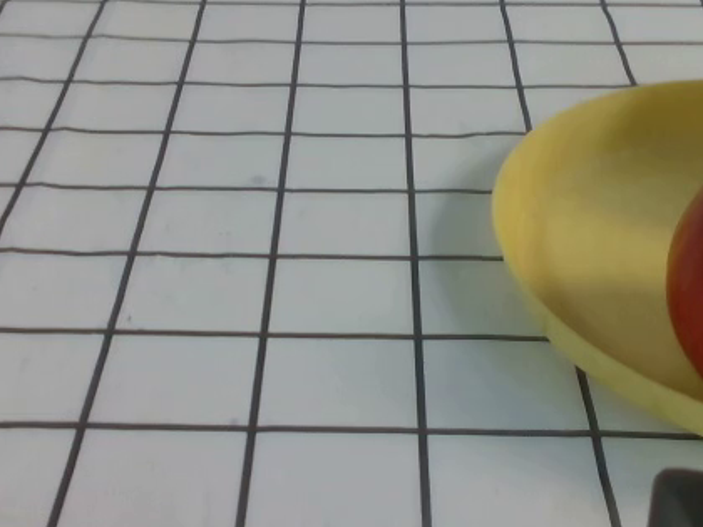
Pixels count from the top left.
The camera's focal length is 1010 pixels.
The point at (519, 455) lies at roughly 0.28 meters from the camera.
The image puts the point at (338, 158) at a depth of 0.40 meters.
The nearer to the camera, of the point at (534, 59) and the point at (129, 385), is the point at (129, 385).
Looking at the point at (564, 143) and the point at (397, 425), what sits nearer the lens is the point at (397, 425).
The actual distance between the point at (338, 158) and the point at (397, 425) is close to 0.14 meters.
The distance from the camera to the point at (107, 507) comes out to 0.27 meters.
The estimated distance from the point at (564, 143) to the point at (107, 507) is 0.21 meters.
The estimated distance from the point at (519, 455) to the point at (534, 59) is 0.23 meters.
